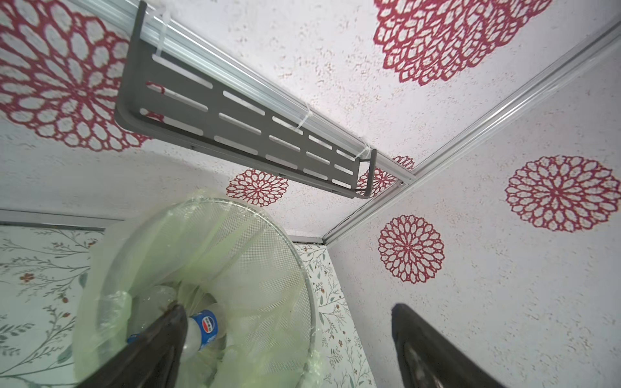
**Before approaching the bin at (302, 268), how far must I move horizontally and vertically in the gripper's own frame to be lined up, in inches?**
0.8in to the right and 7.0in down

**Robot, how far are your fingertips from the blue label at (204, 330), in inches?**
14.6in

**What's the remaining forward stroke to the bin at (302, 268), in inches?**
8.1in

